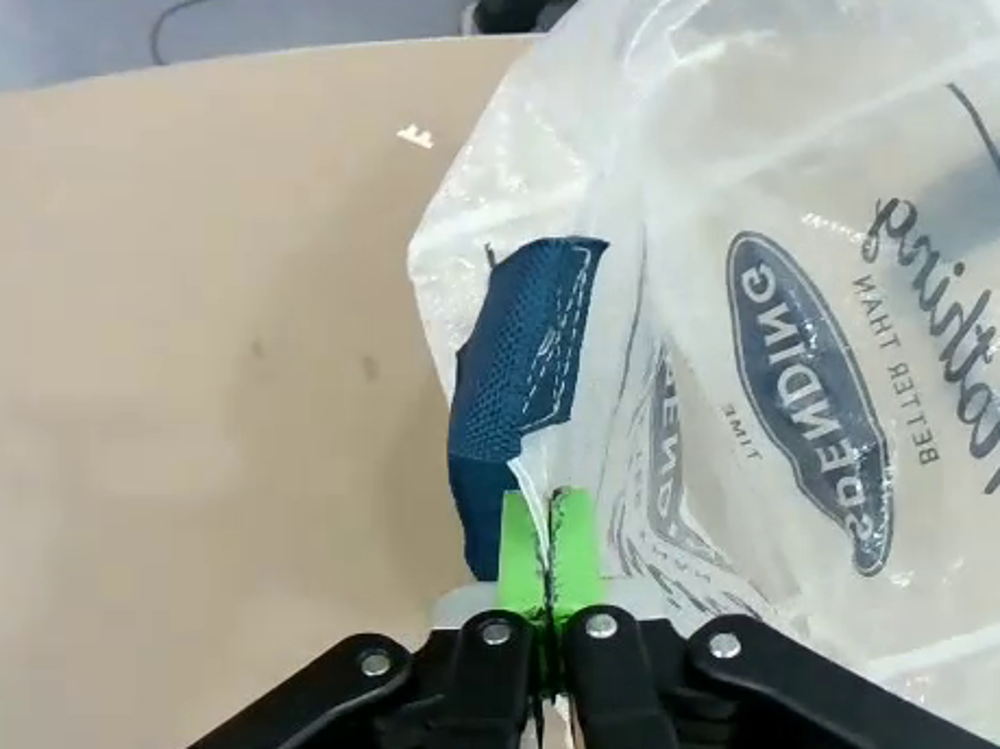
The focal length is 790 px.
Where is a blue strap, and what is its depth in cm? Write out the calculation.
Position in the image: (517, 362)
Endpoints: (454, 391), (567, 416)
Size in the image = sqrt((567 - 454)^2 + (416 - 391)^2) = 116 px
Real size ≈ 2.1 cm
Depth = focal length * real size / size in the image = 790 * 2.1 / 116 = 14.3 cm
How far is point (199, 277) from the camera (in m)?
0.378
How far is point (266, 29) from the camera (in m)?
1.334
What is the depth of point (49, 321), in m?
0.343
